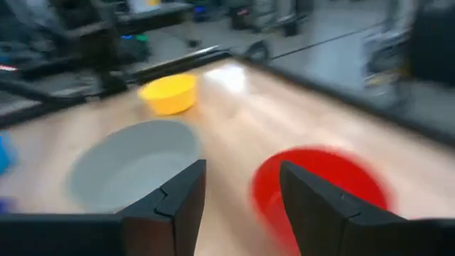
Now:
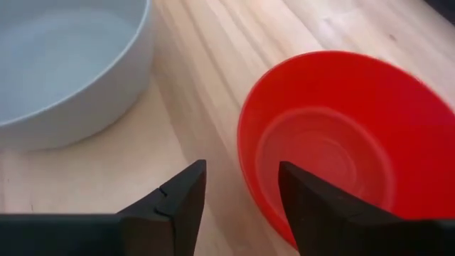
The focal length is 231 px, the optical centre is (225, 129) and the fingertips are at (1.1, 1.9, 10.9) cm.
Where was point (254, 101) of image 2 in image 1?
[258, 180]
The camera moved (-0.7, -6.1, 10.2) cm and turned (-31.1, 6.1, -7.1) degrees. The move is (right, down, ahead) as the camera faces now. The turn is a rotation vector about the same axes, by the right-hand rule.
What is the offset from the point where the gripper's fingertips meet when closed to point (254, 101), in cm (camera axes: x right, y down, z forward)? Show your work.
Match in image 1: (258, 180)
Lens distortion: small
Corrected for the turn = (258, 180) rotated by (31.1, -6.1, 7.1) degrees = (235, 54)
Parallax in y = 54 - 101 = -47 px
Pixels from centre = 54 - 129 = -75 px
Depth = (focal length × move down - pixels from centre × move ahead) / parallax = (231 × (-6.1) - (-75) × 10.2) / (-47) = (-1409.1 - (-765)) / (-47) = -644.1 / (-47) = 13.7 cm
Right of the camera = (x - centre x) × depth / focal length = (254 - 225) × 13.7 / 231 = 1.7 cm
Down from the camera = (y - centre y) × depth / focal length = (101 - 129) × 13.7 / 231 = -1.7 cm
Offset = (right, down, depth) - fingertips = (1.7, -1.7, 13.7) - (1.1, 1.9, 10.9) = (0.6, -3.6, 2.8) cm
If I closed now, would that point be between the fingertips? no
